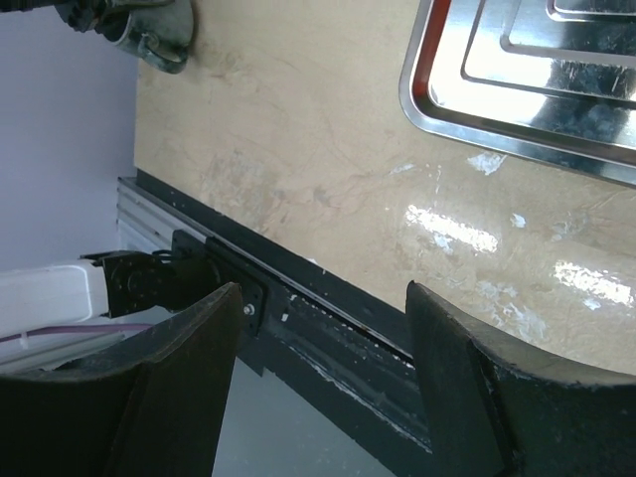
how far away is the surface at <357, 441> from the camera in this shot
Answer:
Approx. 39 centimetres.
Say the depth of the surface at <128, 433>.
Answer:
Approx. 6 centimetres.
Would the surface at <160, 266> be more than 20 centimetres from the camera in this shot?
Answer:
Yes.
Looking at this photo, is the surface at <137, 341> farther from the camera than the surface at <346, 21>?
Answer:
No.
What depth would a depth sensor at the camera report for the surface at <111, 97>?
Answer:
Approx. 61 centimetres.
